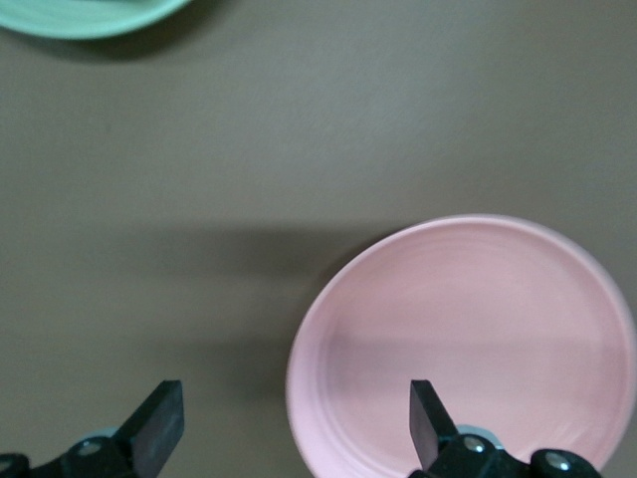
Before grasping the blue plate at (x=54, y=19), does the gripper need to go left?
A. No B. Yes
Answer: B
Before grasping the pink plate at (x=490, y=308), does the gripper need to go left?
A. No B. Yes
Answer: A
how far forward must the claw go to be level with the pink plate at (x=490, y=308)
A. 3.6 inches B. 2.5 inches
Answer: B
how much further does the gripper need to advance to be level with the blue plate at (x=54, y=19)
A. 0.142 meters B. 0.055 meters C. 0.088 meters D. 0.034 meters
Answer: D
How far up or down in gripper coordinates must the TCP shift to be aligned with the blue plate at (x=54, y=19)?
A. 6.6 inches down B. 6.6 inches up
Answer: B
